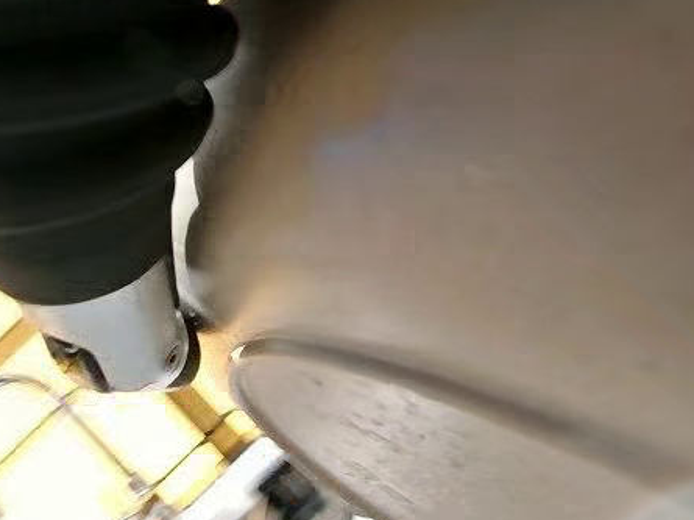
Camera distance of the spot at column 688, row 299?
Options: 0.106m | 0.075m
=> 0.075m
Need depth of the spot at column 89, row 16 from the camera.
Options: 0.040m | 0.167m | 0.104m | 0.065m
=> 0.065m
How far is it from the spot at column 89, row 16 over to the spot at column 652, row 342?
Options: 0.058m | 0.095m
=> 0.095m
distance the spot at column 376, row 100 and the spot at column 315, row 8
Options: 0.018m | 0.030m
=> 0.018m
